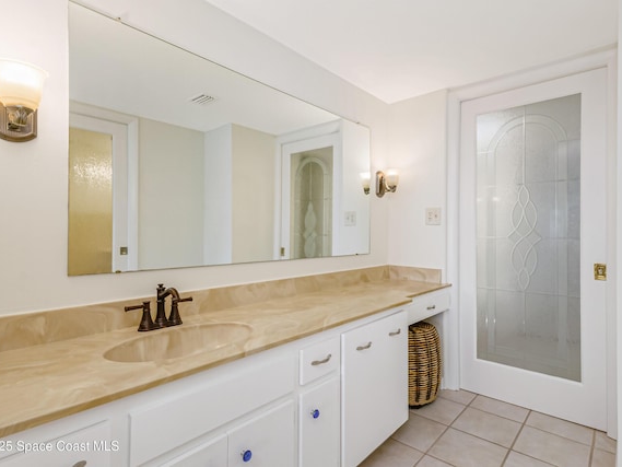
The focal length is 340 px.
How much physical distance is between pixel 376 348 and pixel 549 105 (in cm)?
200

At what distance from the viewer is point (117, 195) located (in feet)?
4.58

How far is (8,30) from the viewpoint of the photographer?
1141 mm

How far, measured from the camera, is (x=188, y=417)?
3.20 feet

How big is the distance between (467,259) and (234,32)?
7.13 ft

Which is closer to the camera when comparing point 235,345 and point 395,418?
point 235,345

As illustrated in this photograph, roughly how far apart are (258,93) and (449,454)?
2.23 metres

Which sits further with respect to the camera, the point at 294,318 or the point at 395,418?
the point at 395,418

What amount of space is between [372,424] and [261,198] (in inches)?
51.9

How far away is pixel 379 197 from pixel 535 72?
1338 mm

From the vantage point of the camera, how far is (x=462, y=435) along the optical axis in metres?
1.97

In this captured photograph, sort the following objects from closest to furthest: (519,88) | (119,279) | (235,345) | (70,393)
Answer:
(70,393)
(235,345)
(119,279)
(519,88)

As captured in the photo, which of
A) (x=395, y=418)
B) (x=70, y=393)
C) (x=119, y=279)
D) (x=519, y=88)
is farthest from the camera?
(x=519, y=88)

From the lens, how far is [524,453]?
180 centimetres

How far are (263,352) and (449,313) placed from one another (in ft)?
6.06

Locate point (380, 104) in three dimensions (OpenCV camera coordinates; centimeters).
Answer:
(58, -107, 277)

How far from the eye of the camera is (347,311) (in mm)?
1645

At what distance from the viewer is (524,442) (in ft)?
6.22

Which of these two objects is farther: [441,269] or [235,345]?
[441,269]

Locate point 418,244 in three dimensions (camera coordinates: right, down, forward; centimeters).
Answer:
(87, 9, 268)

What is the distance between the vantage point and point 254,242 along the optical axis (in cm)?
187

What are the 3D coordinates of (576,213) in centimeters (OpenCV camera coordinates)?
(171, -13, 211)

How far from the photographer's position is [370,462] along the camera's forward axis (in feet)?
5.81
